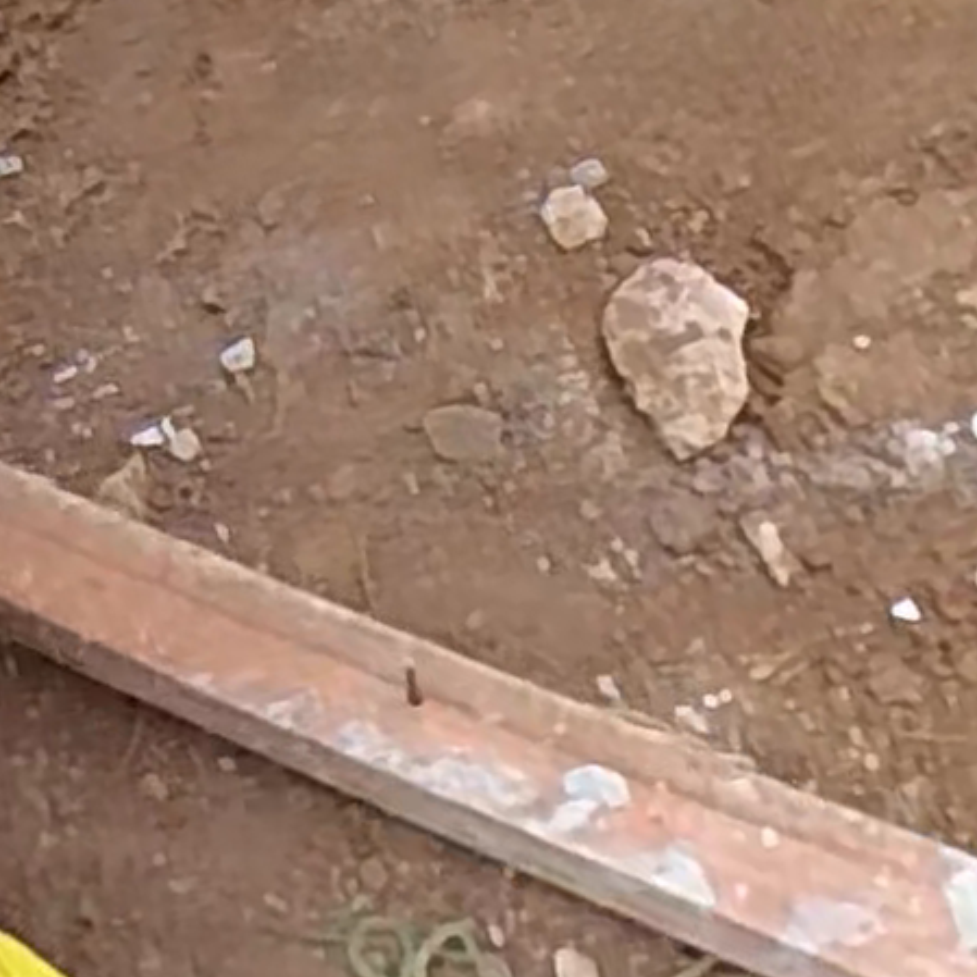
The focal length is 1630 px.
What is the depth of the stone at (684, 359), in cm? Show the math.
Edges: (678, 259), (678, 461)
Real size ≈ 8.4 cm
Size in the image = 461 − 259 = 202 px
Depth = focal length × real size ÷ size in the image = 1630 × 8.4 ÷ 202 = 67.8 cm
